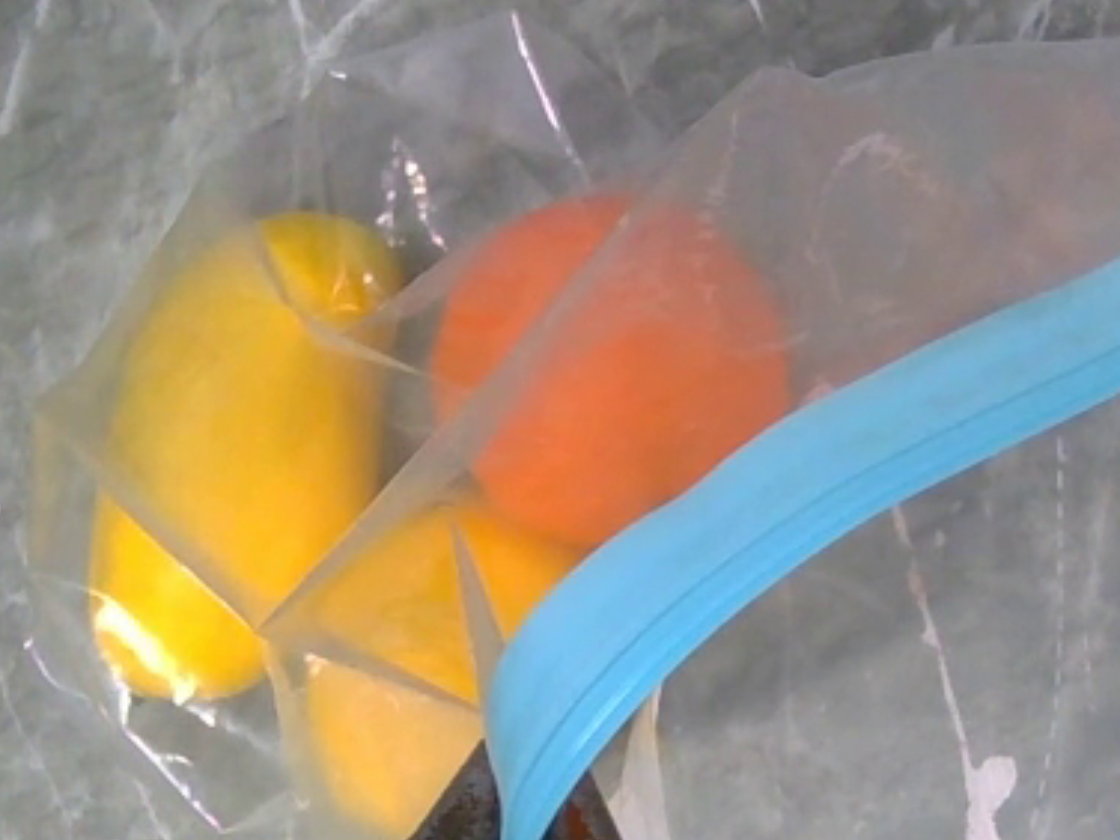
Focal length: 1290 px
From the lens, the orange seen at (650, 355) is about 26.9 centimetres away.
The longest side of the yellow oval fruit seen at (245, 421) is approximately 11.4 centimetres.
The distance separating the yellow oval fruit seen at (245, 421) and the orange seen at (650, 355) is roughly 9.1 centimetres.
